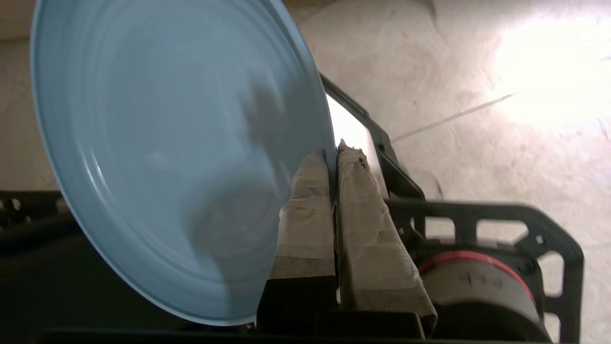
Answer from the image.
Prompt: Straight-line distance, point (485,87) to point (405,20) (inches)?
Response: 8.3 inches

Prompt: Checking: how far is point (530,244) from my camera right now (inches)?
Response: 9.1 inches

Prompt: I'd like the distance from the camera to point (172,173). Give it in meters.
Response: 0.208 meters

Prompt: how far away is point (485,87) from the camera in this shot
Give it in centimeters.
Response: 60.5 centimeters

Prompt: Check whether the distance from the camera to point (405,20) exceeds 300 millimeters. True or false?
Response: true

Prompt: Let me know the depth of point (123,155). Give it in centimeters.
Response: 20.7 centimeters

